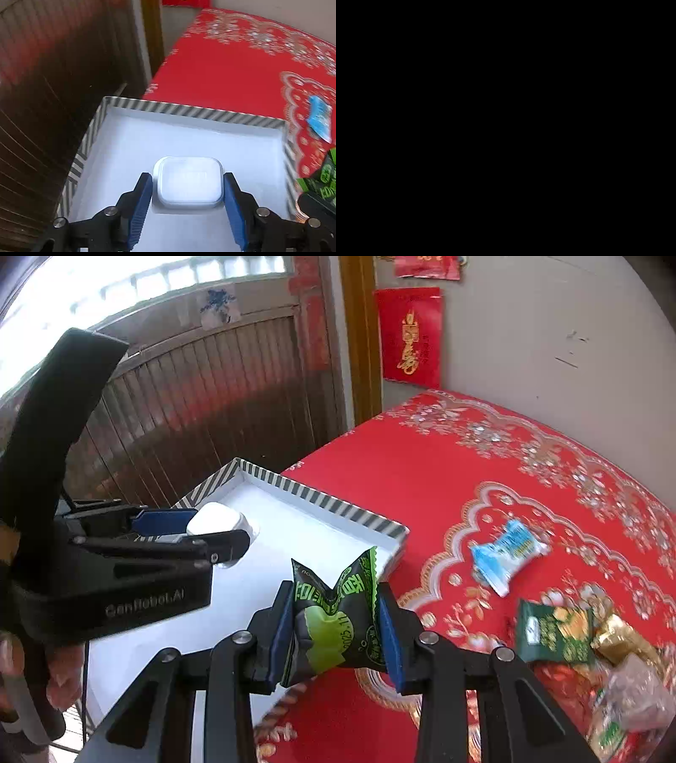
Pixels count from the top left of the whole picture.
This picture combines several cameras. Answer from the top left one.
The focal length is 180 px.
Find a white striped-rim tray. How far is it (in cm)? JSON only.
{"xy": [188, 112], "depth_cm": 19.9}
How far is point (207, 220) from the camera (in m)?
0.163
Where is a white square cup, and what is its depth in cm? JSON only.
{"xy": [189, 183], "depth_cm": 10.9}
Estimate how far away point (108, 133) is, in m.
0.208
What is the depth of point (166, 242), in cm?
15.0
